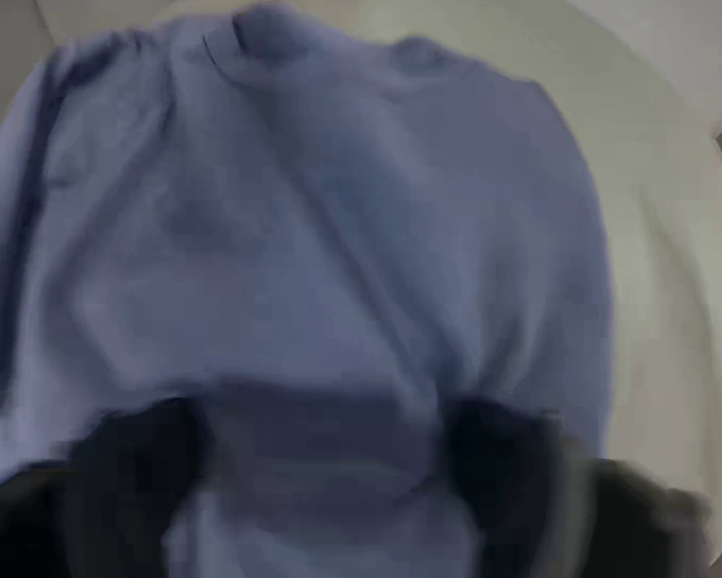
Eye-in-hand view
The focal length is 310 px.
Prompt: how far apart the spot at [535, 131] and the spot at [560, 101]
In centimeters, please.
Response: About 3.4cm

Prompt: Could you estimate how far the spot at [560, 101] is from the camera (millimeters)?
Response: About 172mm

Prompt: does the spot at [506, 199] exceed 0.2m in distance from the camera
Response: Nope

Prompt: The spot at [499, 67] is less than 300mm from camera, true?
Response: Yep

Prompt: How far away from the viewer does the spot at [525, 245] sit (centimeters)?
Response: About 16.3cm

